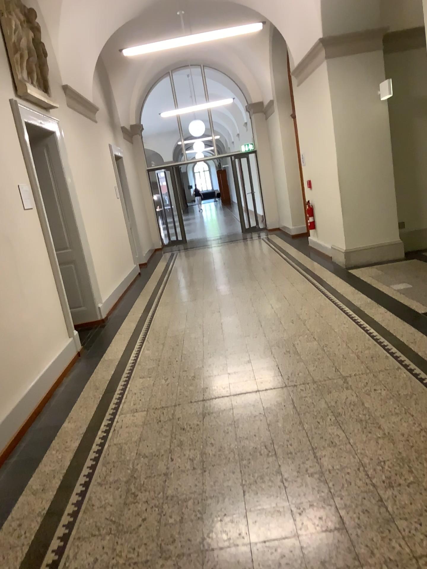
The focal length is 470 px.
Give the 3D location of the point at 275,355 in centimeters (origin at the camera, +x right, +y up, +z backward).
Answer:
(51, -61, -395)

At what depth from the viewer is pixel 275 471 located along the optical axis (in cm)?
241

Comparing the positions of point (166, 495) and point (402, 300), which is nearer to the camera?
point (166, 495)

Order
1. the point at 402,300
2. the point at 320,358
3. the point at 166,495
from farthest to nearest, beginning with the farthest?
the point at 402,300
the point at 320,358
the point at 166,495

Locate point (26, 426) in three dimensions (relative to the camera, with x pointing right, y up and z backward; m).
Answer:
(-1.33, -1.02, -3.35)

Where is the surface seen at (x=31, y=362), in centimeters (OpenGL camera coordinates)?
(-144, -62, -371)

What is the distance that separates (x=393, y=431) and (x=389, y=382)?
0.60 metres

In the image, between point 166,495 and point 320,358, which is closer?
point 166,495

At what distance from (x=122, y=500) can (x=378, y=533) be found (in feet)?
4.03

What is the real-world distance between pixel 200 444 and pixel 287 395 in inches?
29.3

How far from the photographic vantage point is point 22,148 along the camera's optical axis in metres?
4.18

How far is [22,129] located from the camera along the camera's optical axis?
4215 mm

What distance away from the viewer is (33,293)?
13.1 ft

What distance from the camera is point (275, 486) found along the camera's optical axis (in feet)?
7.52

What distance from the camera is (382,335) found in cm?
398

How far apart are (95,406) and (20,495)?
0.98 meters

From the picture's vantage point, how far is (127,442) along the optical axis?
294 cm

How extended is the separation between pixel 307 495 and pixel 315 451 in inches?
14.3

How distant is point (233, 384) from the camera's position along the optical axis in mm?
3527

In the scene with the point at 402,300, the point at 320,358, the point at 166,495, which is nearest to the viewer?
the point at 166,495

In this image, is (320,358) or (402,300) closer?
(320,358)

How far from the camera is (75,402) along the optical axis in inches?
143

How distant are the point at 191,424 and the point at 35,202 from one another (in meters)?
2.54
